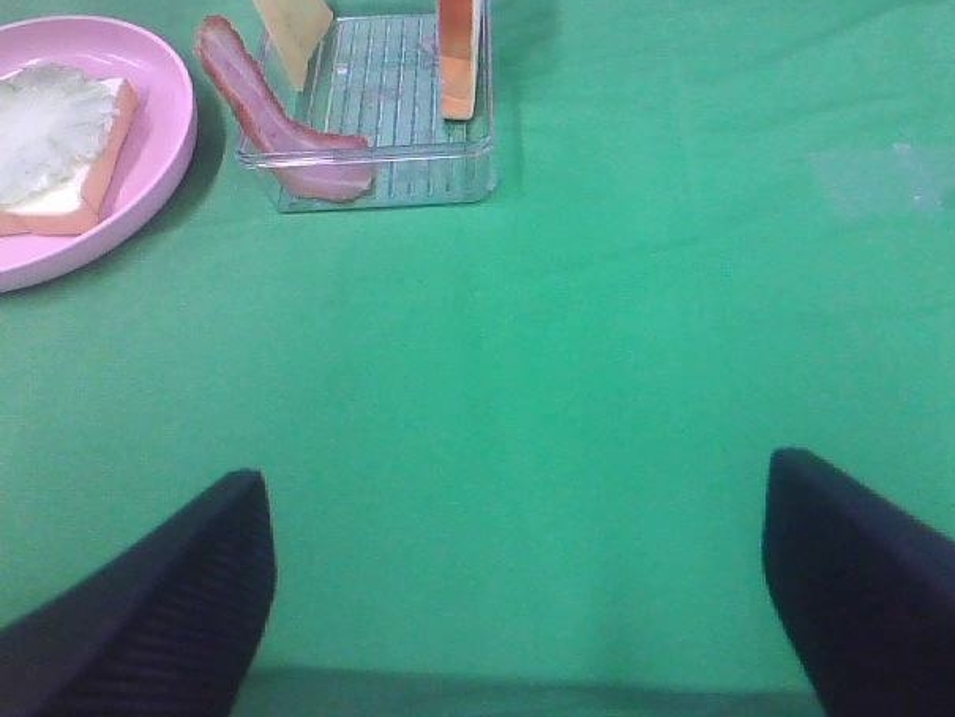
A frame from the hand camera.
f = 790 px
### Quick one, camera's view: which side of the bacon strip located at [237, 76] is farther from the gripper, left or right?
left

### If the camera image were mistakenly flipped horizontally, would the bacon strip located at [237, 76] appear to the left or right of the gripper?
right

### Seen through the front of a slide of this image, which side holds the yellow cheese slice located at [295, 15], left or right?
left

